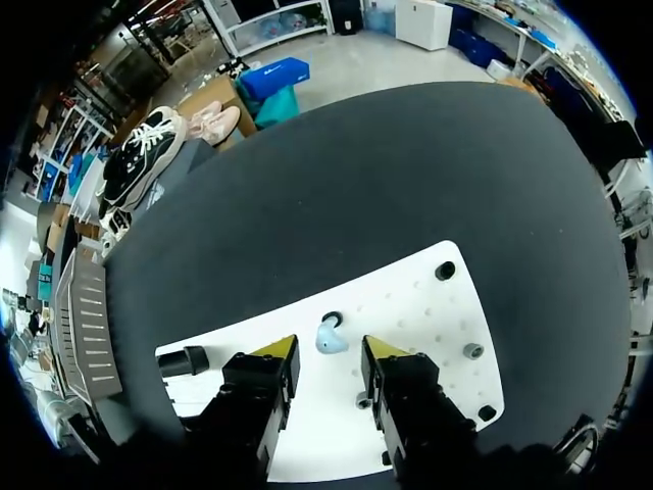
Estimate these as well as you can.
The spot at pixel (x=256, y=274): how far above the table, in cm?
roughly 0.0 centimetres
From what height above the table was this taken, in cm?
roughly 15.0 centimetres
